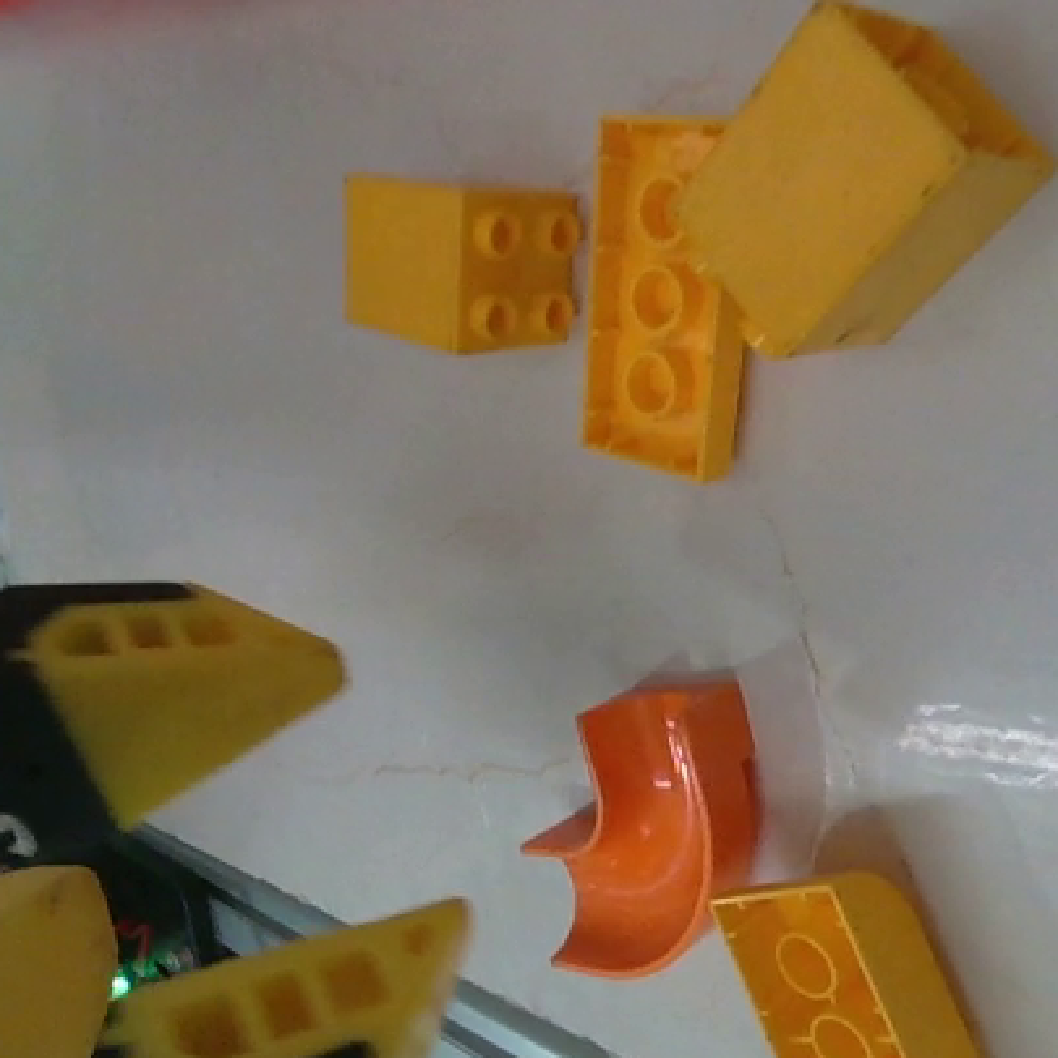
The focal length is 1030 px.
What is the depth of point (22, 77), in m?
0.387
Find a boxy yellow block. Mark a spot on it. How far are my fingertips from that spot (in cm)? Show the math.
Where the fingertips would meet: pixel (618, 920), depth ≈ 9.4 cm
Boxy yellow block: pixel (873, 163), depth ≈ 13.6 cm
Forward = object depth - fingertip depth = 13.6 - 9.4 = 4.2 cm
Right of the fingertips ≈ 3.5 cm
Down from the fingertips ≈ -8.6 cm
Distance = sqrt(forward^2 + right^2 + down^2) = sqrt(4.2^2 + 3.5^2 + (-8.6)^2) = 10.2 cm
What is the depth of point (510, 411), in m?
0.242
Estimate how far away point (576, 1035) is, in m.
0.282
